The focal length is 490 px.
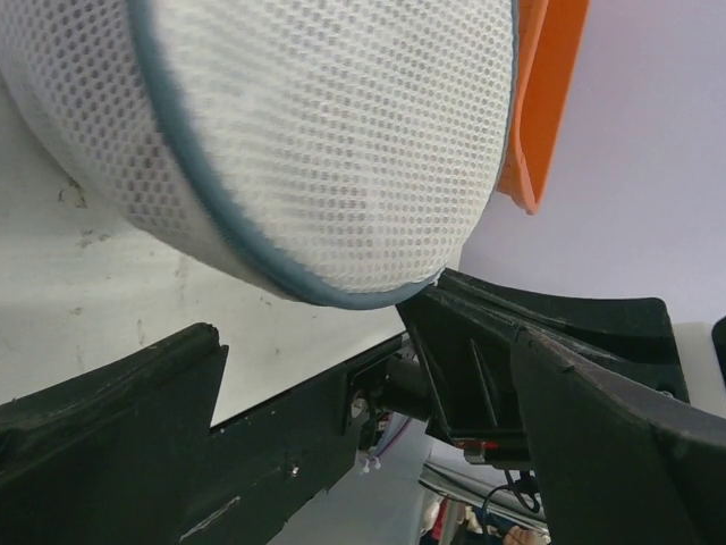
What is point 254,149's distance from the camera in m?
0.111

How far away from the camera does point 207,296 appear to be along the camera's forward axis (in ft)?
0.964

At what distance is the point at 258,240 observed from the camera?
0.116m

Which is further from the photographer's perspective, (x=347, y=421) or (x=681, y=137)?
(x=681, y=137)

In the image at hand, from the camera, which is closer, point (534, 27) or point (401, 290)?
point (401, 290)

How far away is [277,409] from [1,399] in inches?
8.27

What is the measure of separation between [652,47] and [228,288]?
2.338ft

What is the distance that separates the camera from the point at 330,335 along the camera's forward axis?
1.451 ft

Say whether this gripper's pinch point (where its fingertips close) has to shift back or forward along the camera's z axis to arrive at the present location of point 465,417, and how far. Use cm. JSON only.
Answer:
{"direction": "forward", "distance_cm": 6.9}

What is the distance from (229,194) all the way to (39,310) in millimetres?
149

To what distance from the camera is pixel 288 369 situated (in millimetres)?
392

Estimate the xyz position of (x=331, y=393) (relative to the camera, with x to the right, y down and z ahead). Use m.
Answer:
(-0.029, 0.115, 0.467)

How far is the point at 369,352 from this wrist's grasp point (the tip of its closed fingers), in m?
0.376

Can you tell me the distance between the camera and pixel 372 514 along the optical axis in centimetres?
66.0

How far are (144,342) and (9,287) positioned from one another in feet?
0.249

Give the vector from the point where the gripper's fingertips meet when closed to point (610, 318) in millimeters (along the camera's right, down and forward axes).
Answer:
(108, 1, 60)

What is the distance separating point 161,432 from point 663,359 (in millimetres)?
200

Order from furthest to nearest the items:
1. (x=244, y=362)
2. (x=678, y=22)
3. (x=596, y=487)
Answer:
1. (x=678, y=22)
2. (x=244, y=362)
3. (x=596, y=487)

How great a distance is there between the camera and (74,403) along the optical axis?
86 mm

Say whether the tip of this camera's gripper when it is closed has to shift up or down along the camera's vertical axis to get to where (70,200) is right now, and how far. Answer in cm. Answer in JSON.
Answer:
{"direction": "up", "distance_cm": 4.9}

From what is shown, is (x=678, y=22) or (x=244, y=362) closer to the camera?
(x=244, y=362)

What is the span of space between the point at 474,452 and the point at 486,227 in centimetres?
63.9

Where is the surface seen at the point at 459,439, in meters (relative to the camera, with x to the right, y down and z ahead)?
(0.045, 0.077, 0.223)

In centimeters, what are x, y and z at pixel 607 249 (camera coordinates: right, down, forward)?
(37.3, -3.5, 73.3)

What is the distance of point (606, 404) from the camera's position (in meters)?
0.084

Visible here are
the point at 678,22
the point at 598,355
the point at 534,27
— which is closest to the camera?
the point at 598,355

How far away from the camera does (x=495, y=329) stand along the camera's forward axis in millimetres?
190
